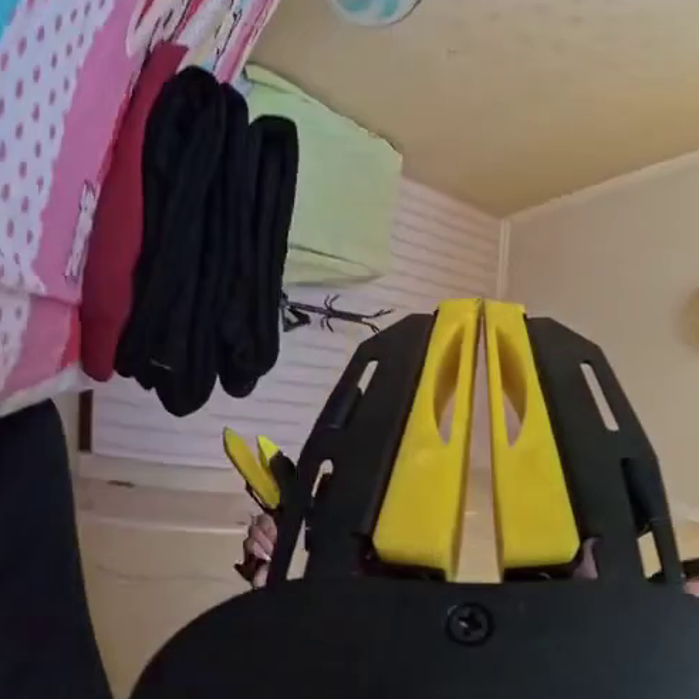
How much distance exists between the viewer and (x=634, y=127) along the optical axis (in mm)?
1633

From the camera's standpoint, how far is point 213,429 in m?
2.611

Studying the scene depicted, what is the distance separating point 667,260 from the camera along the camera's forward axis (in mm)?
1785

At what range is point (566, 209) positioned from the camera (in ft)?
8.355

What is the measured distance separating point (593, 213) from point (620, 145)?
23.11 inches

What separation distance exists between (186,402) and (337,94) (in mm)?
2150

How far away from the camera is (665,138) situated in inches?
63.44

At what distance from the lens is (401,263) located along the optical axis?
9.288 feet

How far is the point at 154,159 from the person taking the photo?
0.396 metres

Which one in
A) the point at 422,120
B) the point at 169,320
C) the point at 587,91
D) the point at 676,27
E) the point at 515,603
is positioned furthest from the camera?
the point at 422,120

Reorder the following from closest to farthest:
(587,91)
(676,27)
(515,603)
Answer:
(515,603), (676,27), (587,91)

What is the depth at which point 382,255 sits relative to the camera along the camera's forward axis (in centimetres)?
248.2

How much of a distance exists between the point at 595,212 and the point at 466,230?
1.042 metres

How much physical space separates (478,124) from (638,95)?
948 millimetres

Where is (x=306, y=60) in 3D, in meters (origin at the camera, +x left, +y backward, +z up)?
(0.337, -1.812, 1.473)

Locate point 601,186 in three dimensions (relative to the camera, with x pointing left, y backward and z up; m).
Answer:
(-1.717, -2.262, 1.157)

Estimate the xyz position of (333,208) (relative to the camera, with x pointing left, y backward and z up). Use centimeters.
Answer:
(12.3, -226.8, 80.1)

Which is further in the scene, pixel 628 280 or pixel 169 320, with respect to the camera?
pixel 628 280

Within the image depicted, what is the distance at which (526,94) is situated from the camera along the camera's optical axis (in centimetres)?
168.2

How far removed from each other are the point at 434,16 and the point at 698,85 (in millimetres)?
1389

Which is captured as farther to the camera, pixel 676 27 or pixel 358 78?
pixel 358 78

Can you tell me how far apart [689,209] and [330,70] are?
7.357 feet

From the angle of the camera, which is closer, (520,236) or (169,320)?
(169,320)
